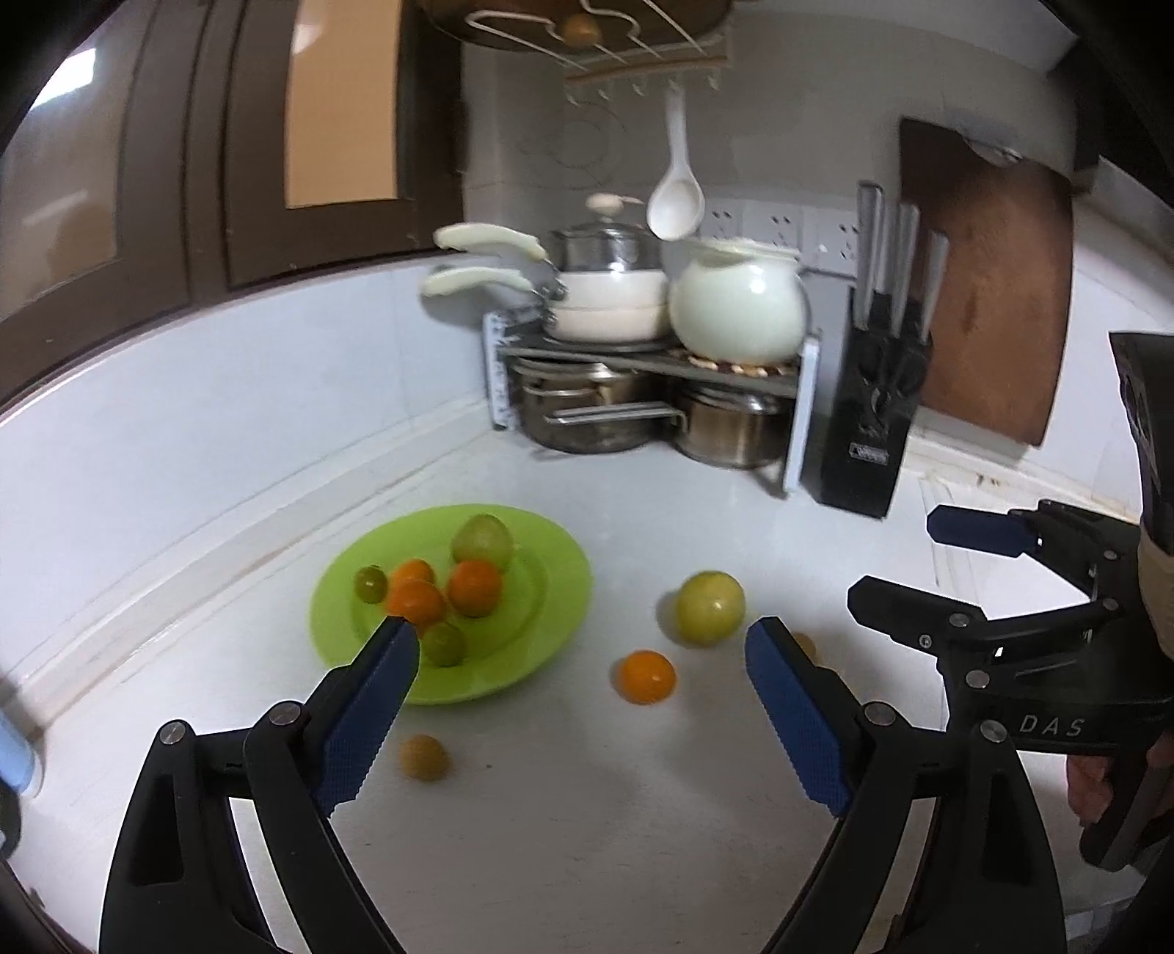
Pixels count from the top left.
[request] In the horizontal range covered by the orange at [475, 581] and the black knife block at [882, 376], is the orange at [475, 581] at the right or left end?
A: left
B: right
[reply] A
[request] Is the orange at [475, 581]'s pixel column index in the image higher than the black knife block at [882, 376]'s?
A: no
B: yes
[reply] A
